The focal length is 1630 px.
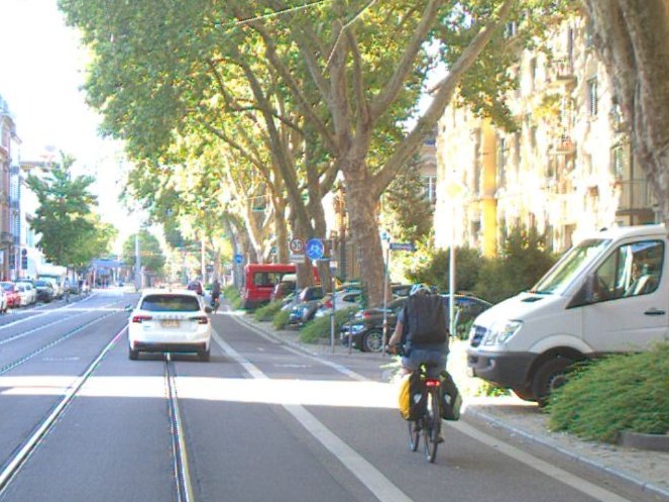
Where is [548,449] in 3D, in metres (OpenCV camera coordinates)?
(2.24, 1.99, 17.36)

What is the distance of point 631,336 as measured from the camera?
67.8ft

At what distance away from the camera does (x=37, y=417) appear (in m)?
18.9

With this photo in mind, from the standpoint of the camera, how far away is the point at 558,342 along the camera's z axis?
20.6 metres

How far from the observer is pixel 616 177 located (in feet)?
207

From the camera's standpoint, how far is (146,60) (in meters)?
46.9

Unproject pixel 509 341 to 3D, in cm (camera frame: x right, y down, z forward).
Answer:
(218, 109, 2064)

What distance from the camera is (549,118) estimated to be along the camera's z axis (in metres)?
68.4

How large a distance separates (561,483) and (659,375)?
10.9ft

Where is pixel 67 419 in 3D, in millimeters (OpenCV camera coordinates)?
(-3134, 1880, 18909)

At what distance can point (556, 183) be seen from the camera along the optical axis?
7101 centimetres

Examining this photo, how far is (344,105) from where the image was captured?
4896 centimetres

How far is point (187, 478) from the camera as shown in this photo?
44.6ft
